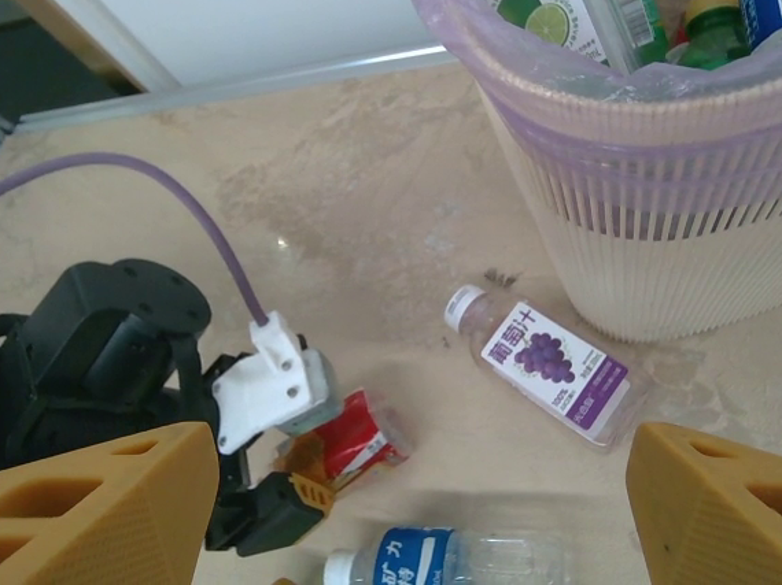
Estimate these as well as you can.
Which way must the camera pan, left or right, for the purple-labelled bottle at pixel [550, 367] to arrive at the middle of the frame?
Right
To push the bin at pixel [668, 241] off the nearer of the photo's left and right edges, which side of it do I poke, right or left?
Left
From the camera's view, to sweep the purple-labelled bottle at pixel [550, 367] away from the gripper, do you sweep to the right?
Yes
